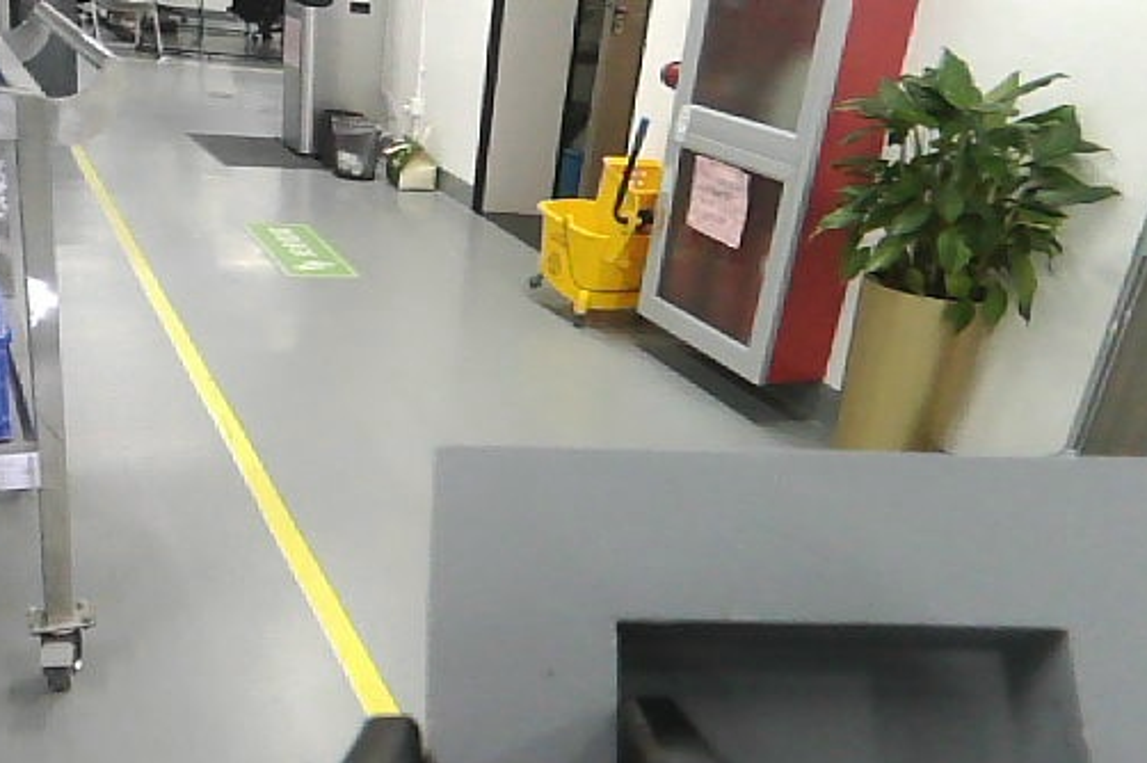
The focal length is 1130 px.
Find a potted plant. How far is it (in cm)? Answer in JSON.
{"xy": [949, 229], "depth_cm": 246.7}
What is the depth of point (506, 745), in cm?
11.6
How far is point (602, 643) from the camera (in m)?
0.123
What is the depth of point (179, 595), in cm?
206.8
